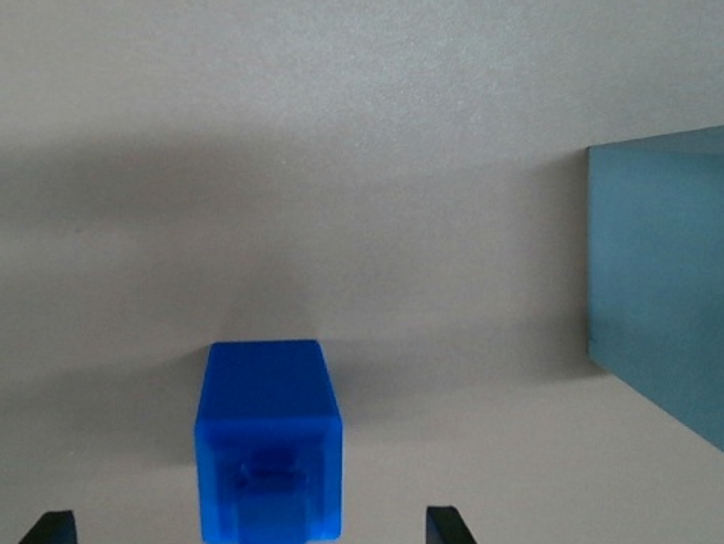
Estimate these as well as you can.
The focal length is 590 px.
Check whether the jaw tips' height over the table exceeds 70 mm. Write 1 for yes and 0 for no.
1
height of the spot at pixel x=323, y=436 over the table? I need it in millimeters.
71 mm
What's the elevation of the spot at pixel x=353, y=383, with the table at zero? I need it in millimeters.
0 mm
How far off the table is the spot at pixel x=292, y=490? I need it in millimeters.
80 mm
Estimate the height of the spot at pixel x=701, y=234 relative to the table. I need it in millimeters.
65 mm
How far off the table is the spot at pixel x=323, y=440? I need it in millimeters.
71 mm
